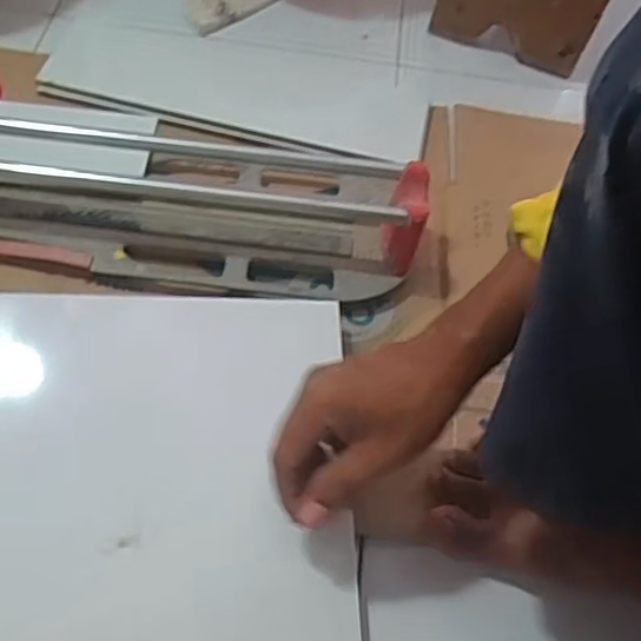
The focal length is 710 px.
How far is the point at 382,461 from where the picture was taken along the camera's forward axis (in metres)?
0.43

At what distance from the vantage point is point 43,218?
605mm

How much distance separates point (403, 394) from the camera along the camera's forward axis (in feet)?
1.43

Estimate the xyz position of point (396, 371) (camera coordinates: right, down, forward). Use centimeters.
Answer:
(4.1, 2.9, 43.8)

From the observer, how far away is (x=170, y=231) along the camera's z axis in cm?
61.7

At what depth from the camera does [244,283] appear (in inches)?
23.82

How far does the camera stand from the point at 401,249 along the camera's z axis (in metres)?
0.60

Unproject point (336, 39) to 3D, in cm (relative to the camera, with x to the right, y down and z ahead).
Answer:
(1.2, -33.0, 82.2)

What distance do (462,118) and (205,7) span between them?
1.048 ft

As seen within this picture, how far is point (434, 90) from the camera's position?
0.82 meters

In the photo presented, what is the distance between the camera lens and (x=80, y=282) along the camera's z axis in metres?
0.60

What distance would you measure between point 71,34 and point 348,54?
12.55 inches

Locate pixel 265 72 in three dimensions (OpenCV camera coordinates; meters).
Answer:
(-0.071, -0.295, 0.825)

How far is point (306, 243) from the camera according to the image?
630 mm

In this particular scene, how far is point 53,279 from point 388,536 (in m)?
0.34
